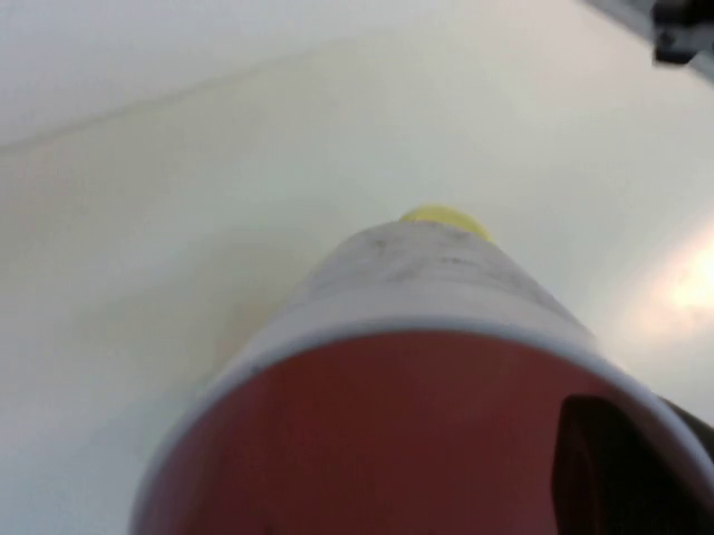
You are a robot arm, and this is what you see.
Determine whether point column 146, row 282 is positioned at a distance of less than 0.4 metres from the camera. True or false? Answer: false
Which is nearer to the camera, would you say: point column 48, row 474 or point column 572, row 247? Answer: point column 48, row 474
How much distance separates the camera from point column 187, row 214? Give it in m. Answer: 0.554
Has point column 179, row 175 got more than 0.9 metres of space between it and the camera? True or false? Answer: false
Give me the range from the camera to point column 521, row 39. Give it in m. Answer: 0.945
please estimate depth for point column 98, row 16
Give it in m. Answer: 0.508
